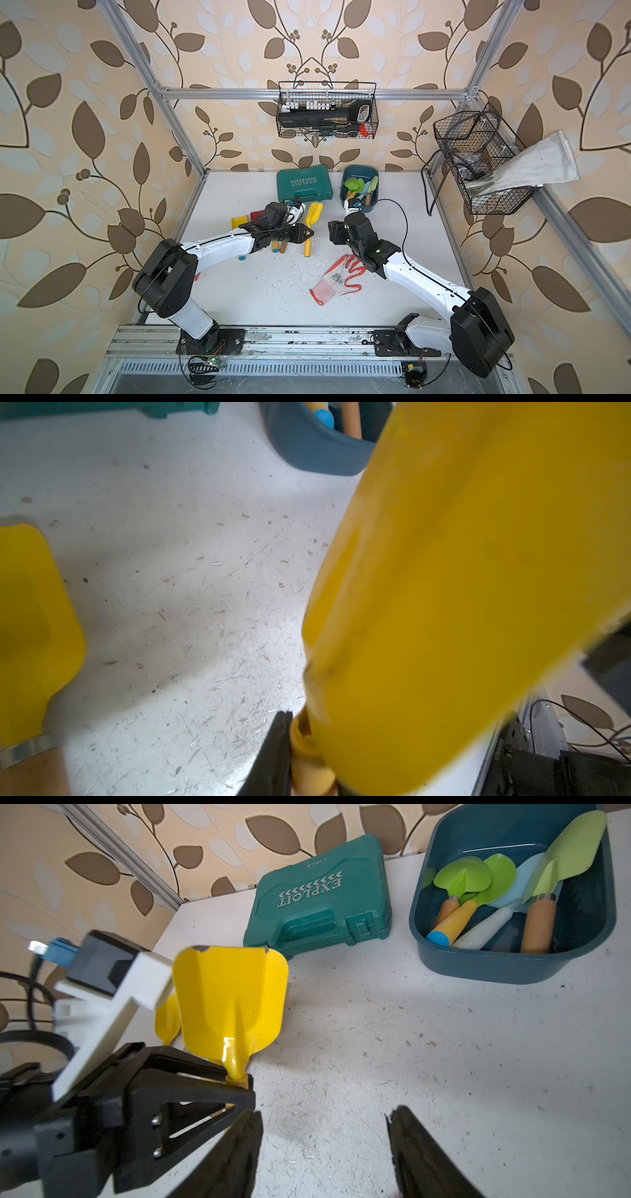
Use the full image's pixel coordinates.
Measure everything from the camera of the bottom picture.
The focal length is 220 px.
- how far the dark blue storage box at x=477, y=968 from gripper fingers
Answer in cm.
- 22.8 cm
